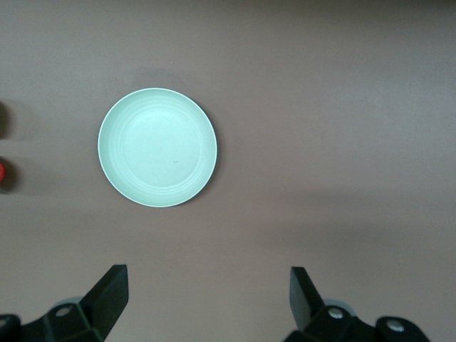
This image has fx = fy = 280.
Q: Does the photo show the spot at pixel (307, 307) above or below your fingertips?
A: below
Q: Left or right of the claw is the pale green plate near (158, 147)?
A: left
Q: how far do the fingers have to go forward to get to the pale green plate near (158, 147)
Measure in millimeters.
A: 390
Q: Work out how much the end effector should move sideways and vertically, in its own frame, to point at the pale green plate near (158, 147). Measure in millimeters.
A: left: 126, then up: 63
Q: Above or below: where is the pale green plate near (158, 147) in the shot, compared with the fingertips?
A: above
